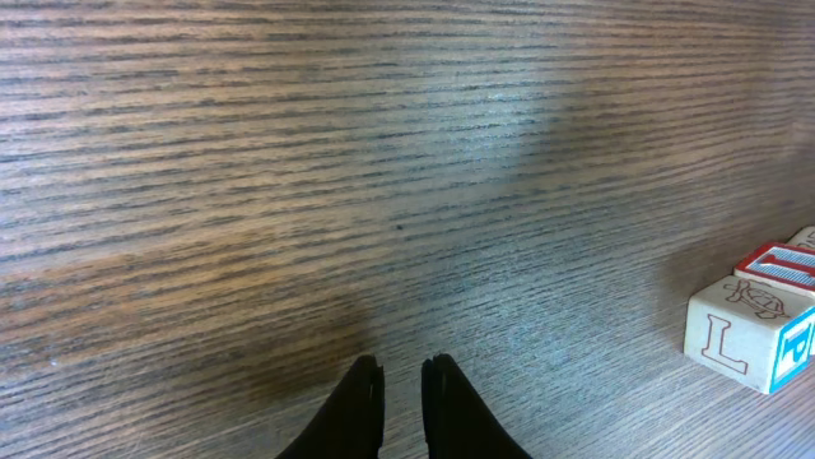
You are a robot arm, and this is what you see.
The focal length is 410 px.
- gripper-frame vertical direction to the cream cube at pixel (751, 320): down
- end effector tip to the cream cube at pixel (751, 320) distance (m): 0.14
